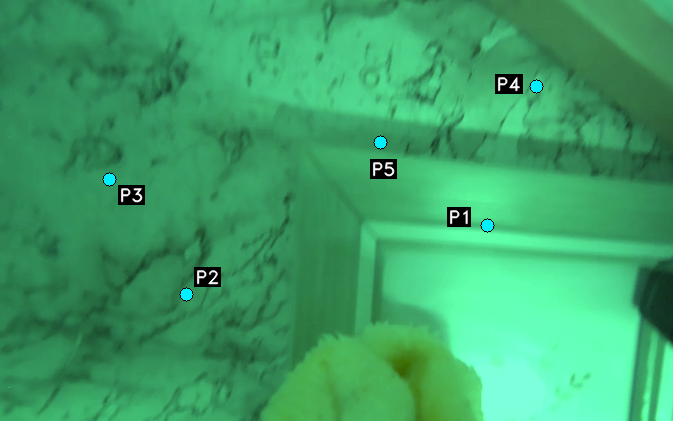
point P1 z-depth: 101 millimeters
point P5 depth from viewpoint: 110 millimeters
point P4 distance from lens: 109 millimeters
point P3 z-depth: 112 millimeters
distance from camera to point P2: 114 millimeters
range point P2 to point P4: 131 millimeters
